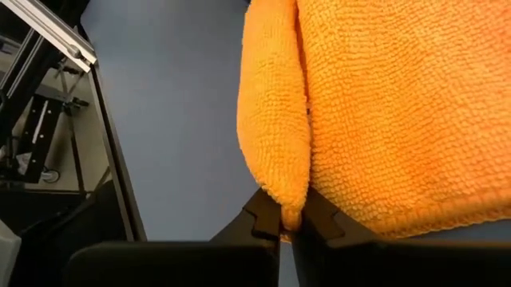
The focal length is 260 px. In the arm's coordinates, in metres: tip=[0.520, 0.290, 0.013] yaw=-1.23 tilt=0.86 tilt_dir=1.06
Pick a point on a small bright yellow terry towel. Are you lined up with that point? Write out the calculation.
Small bright yellow terry towel: at (375, 100)
Going straight down, the gripper lands at: (285, 188)
Gap right in the picture ≈ 0.040 m
Gap up in the picture ≈ 0.032 m
Picture right, in the arm's axes = (cos(yaw), sin(yaw)) = (cos(-1.23), sin(-1.23)) = (0.334, -0.942)
Picture up, in the arm's axes = (-sin(yaw), cos(yaw)) = (0.942, 0.334)
Move = gap right × picture right + gap up × picture up = 0.040 × (0.334, -0.942) + 0.032 × (0.942, 0.334) = (0.044, -0.027) m
Goal = tip + move = (0.520, 0.290) + (0.044, -0.027) = (0.564, 0.263) m
Distance to move = √(0.044² + (-0.027)²) = 0.052 m
Lined up (within 0.02 m)? 0.052 ≥ 0.02, so no
